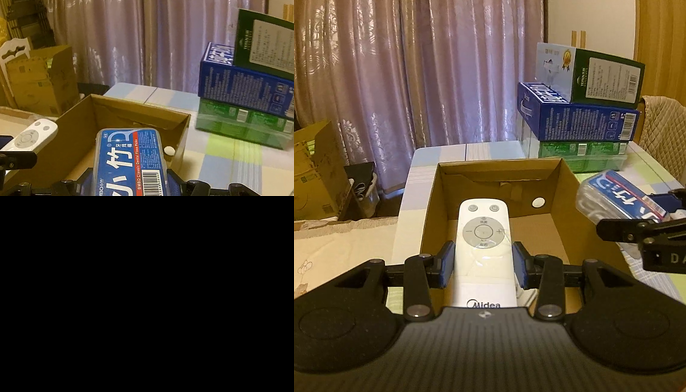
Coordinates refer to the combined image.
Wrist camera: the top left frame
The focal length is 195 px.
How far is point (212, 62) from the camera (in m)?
0.378
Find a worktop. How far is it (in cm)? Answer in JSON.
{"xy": [247, 154], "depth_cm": 40.7}
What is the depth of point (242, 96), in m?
0.383
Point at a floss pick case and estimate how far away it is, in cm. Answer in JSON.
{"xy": [130, 170], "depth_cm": 12.5}
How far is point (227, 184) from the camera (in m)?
0.351
